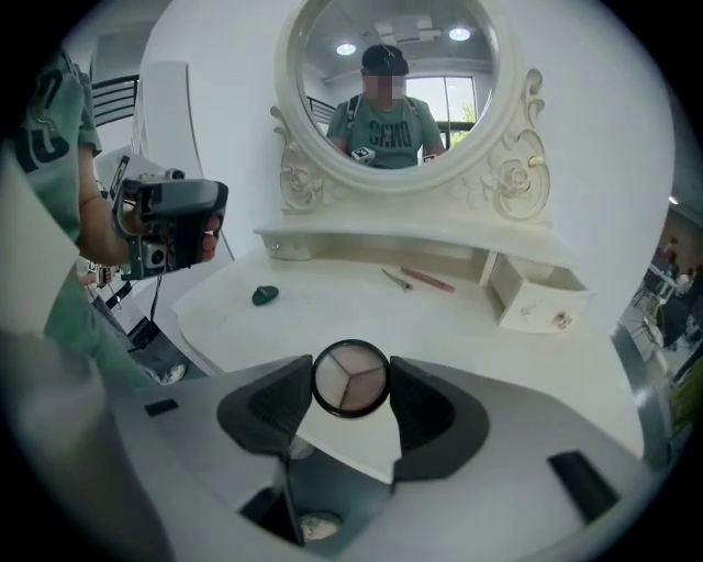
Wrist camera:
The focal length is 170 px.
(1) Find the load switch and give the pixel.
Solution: no load switch in view
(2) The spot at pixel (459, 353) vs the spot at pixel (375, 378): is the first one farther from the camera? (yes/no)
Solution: yes
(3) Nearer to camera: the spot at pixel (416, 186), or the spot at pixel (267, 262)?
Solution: spot at pixel (416, 186)
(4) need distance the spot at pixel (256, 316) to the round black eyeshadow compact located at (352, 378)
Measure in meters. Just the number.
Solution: 0.246
